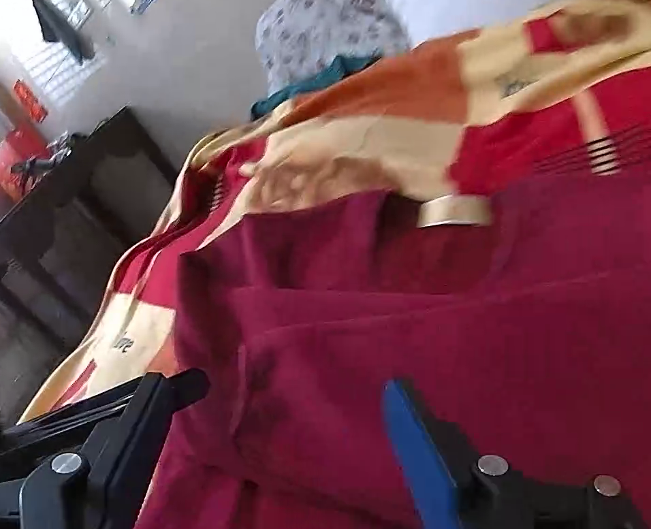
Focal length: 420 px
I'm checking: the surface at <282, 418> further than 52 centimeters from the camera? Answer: nope
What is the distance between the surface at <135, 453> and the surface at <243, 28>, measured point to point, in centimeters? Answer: Looks like 140.3 centimeters.
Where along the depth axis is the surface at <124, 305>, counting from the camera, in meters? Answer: Maybe 0.497 meters.
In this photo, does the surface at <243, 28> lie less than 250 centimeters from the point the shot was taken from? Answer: yep
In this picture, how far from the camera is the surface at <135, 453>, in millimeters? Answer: About 80 millimeters.
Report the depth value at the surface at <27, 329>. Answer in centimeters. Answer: The depth is 191.2 centimeters.
